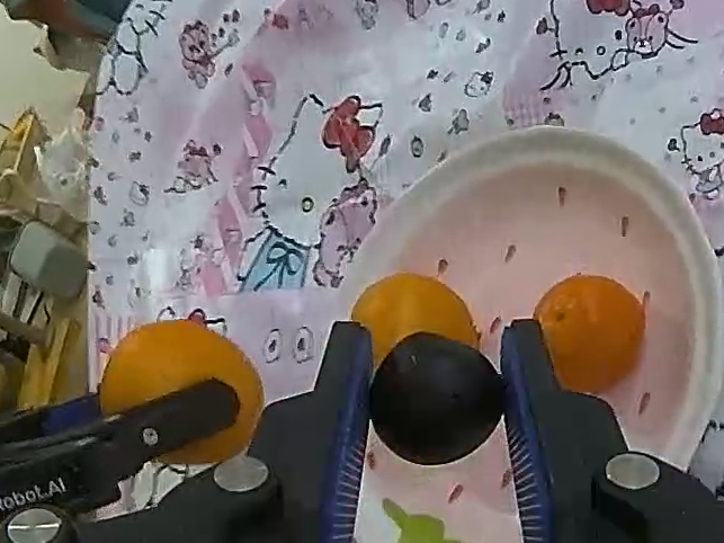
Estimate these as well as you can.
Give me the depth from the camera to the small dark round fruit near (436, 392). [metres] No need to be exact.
0.11 metres

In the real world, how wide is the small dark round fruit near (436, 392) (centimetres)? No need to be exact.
2 centimetres

